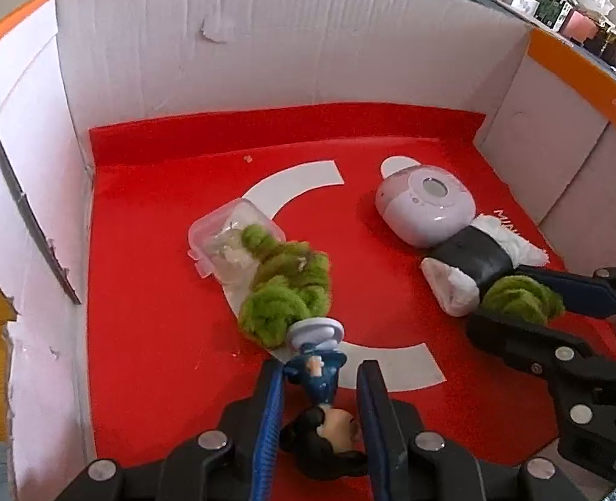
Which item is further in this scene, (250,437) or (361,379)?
(361,379)

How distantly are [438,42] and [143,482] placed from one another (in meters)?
0.243

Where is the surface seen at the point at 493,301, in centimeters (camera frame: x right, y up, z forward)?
(7.9, -2.1, 14.3)

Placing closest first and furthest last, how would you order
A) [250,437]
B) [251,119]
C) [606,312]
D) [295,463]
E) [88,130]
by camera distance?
1. [250,437]
2. [295,463]
3. [606,312]
4. [88,130]
5. [251,119]

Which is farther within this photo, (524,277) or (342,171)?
(342,171)

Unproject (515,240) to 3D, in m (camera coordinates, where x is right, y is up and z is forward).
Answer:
(0.105, 0.007, 0.169)

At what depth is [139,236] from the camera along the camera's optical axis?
16.1cm

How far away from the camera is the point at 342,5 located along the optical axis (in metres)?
0.162

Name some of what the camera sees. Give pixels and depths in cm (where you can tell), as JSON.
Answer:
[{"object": "clear plastic case", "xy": [229, 238]}, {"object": "small figurine", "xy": [319, 396], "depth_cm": 10.8}, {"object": "cardboard box", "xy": [294, 37], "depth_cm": 16.9}]

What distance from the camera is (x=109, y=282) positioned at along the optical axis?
144mm

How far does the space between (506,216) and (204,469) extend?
8.55 inches

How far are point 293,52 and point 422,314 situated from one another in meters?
0.145

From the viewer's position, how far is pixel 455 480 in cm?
6.0

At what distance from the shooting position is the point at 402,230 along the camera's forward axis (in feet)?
0.575

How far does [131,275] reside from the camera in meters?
0.148

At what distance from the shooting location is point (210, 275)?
153mm

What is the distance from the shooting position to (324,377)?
0.363 ft

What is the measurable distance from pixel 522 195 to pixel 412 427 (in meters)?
0.205
